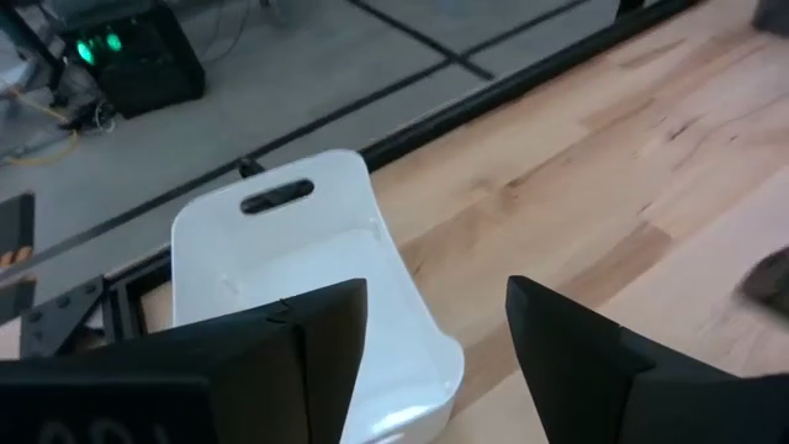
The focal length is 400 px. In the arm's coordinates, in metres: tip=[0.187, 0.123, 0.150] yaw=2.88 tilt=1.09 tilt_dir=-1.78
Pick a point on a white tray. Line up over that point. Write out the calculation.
White tray: pixel (308, 267)
Going straight down, the gripper lands at: (442, 411)
Error right in the picture ≈ -0.104 m
Error up in the picture ≈ 0.140 m
Picture right, in the arm's axes = (cos(yaw), sin(yaw)) = (cos(2.88), sin(2.88)) = (-0.966, 0.259)
Picture up, in the arm's axes = (-sin(yaw), cos(yaw)) = (-0.259, -0.966)
Move = error right × picture right + error up × picture up = -0.104 × (-0.966, 0.259) + 0.140 × (-0.259, -0.966) = (0.064, -0.162) m
New position = tip + move = (0.187, 0.123) + (0.064, -0.162) = (0.251, -0.039) m
Length of the move = √(0.064² + (-0.162)²) = 0.174 m
Lined up before moving (within 0.02 m)? 0.174 ≥ 0.02, so no
